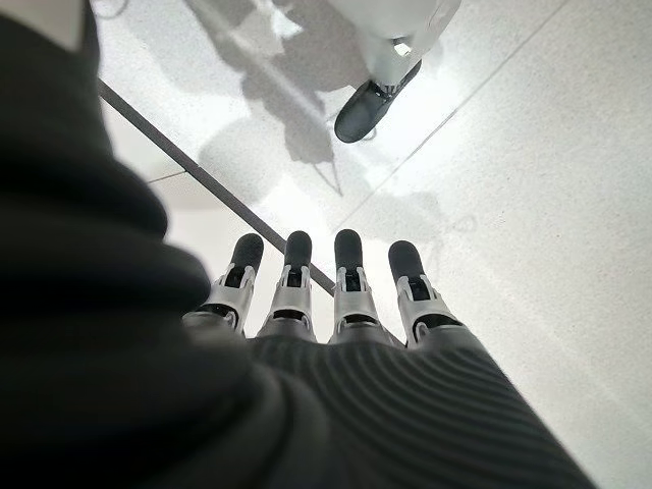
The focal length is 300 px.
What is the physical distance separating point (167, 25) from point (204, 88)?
0.12m

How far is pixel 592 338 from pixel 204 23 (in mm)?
956

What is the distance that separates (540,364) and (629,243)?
285 millimetres

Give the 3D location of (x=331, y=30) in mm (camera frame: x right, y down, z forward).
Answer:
(55, -373, 521)

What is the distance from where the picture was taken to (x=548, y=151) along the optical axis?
541 mm

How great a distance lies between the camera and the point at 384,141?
0.57m

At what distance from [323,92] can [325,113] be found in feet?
0.12

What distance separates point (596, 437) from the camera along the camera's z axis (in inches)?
24.95

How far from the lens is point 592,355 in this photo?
60.1 centimetres

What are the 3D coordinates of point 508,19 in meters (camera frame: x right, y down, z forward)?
(0.339, -0.369, 0.485)

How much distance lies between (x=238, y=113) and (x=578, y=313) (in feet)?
2.52

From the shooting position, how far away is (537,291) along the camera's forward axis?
59.6 centimetres

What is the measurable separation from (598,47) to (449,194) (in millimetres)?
315

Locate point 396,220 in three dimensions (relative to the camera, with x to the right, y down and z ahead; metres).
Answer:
(0.194, -0.054, 0.608)

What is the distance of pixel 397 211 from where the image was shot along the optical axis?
1.980 ft

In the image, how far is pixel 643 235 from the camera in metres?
0.55

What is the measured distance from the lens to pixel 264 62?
0.55 metres

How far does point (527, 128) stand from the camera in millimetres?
536
